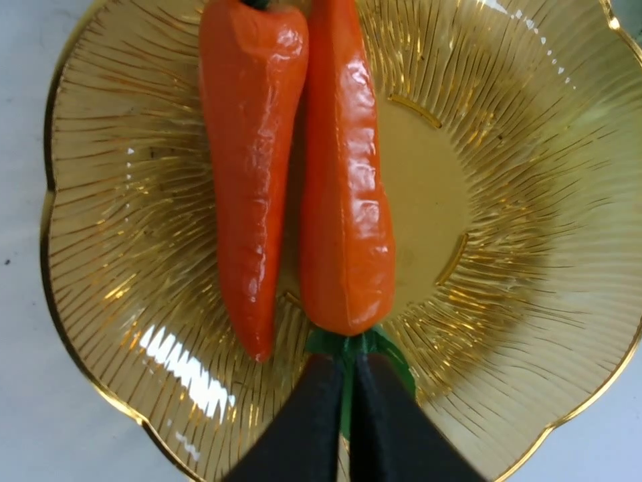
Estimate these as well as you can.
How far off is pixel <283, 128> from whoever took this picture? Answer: The camera is 21 cm from pixel <283, 128>.
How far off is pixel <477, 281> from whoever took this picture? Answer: The camera is 28 cm from pixel <477, 281>.
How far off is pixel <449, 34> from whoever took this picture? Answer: The camera is 25 cm from pixel <449, 34>.
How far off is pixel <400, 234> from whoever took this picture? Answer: The camera is 27 cm from pixel <400, 234>.
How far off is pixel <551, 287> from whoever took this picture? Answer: The camera is 28 cm from pixel <551, 287>.
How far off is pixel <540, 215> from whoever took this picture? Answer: The camera is 27 cm from pixel <540, 215>.
